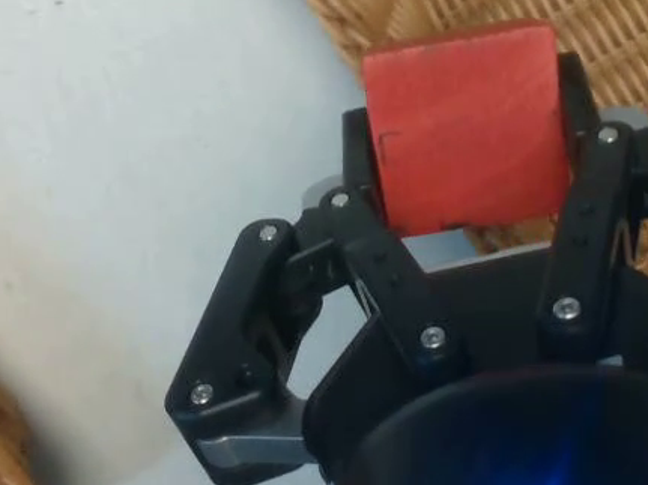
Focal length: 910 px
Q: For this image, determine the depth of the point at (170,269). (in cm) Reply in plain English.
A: It's roughly 44.8 centimeters from the lens.
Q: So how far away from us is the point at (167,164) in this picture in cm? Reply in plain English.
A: I'd say 42.4 centimeters.
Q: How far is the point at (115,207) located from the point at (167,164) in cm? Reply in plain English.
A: About 3.5 centimeters, straight-line.
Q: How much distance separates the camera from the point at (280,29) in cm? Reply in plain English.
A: Close to 39.4 centimeters.
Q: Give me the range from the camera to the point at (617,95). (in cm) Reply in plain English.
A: Looks like 37.7 centimeters.
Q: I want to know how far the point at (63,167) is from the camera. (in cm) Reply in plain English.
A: 42.9 centimeters from the camera.
